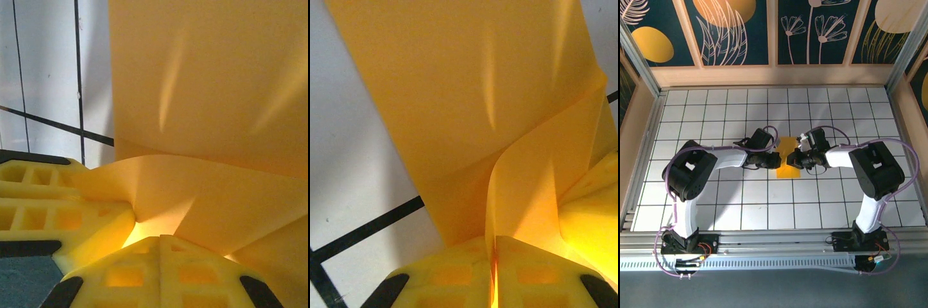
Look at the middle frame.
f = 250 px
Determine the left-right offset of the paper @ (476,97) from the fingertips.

0.6 cm left

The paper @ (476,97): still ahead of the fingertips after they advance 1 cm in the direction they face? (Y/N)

Y

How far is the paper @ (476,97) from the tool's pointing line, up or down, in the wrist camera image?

5.1 cm up

